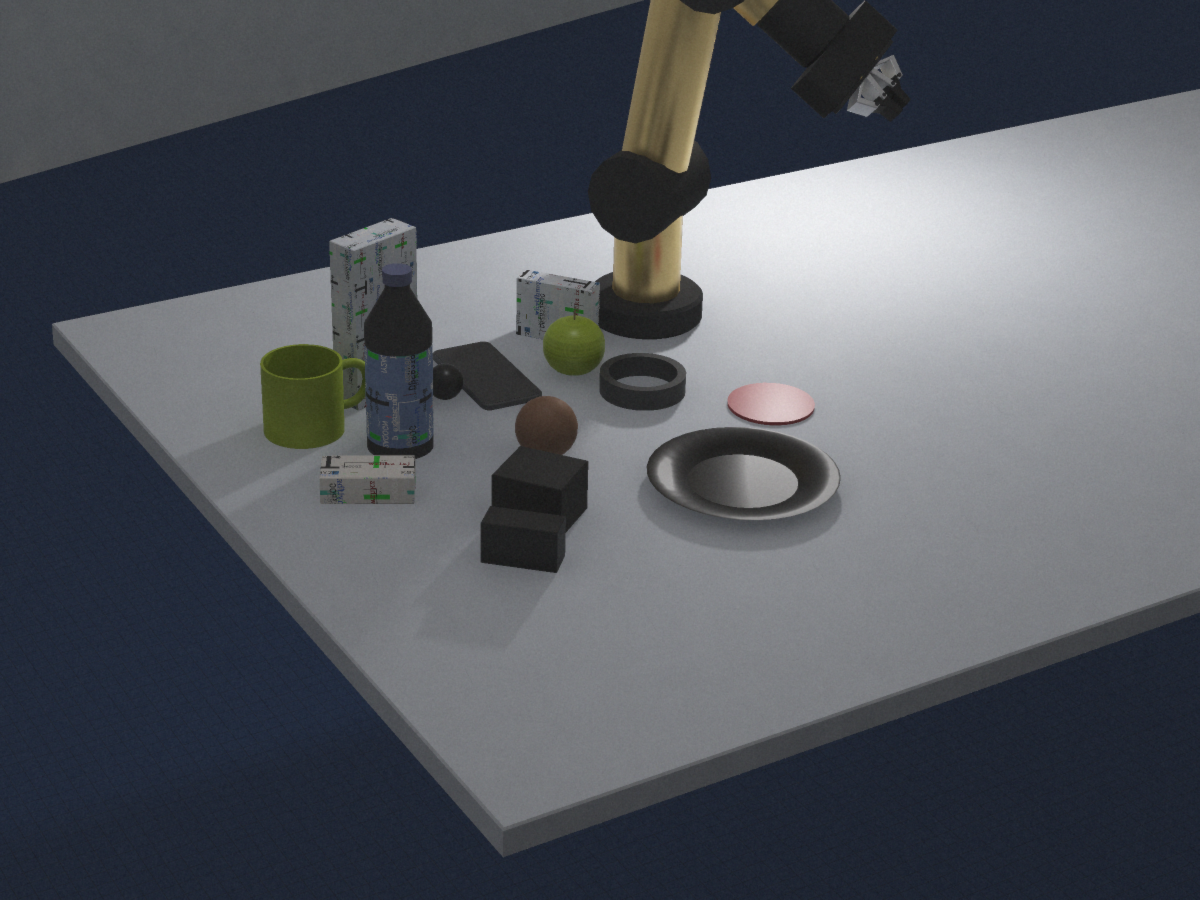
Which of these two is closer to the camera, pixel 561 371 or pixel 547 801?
pixel 547 801

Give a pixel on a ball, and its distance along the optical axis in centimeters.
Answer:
[546,425], 230.7 centimeters

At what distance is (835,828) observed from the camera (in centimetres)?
333.5

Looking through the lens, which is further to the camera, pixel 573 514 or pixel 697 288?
pixel 697 288

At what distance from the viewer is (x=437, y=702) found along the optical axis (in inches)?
76.84

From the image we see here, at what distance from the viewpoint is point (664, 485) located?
227.8 centimetres

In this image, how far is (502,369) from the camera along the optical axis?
2.51m

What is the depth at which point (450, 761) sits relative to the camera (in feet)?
6.16

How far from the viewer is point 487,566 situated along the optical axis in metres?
2.15

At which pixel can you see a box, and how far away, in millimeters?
(367,480), 2242 millimeters

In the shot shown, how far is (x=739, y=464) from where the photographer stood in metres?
2.34

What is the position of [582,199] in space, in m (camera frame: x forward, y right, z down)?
(5.514, -0.043, -0.613)

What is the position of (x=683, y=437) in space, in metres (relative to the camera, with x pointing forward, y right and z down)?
(2.368, 0.088, -0.013)

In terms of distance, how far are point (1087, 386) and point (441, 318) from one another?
748 mm

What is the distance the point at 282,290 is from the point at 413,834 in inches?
37.95

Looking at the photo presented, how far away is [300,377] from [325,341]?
186mm

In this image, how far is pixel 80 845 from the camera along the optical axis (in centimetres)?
325.7

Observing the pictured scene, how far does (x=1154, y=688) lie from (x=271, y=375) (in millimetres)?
1901

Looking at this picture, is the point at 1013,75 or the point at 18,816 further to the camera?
the point at 1013,75
